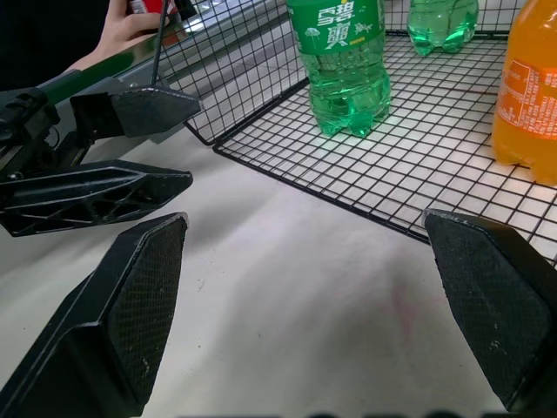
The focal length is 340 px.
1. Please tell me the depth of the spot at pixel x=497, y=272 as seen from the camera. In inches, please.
Its depth is about 2.7 in.
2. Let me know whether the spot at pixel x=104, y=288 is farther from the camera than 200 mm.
no
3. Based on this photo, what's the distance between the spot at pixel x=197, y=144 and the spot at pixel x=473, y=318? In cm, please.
They're about 28.8 cm apart.
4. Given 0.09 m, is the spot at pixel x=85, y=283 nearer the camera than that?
yes
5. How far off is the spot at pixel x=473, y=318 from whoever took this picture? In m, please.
It's about 0.077 m away.
